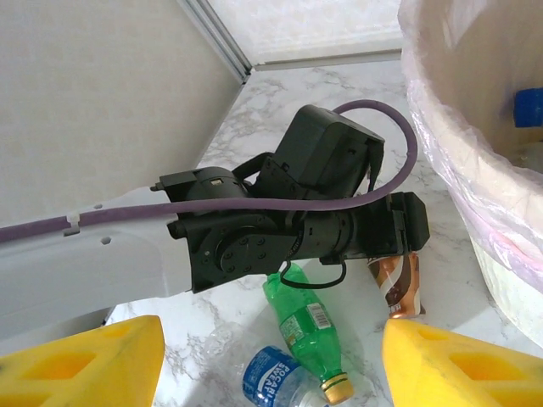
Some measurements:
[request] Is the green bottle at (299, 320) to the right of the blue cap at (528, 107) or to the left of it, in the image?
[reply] left
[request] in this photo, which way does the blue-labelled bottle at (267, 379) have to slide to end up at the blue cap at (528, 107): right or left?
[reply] right
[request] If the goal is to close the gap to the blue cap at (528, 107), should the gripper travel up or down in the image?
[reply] up
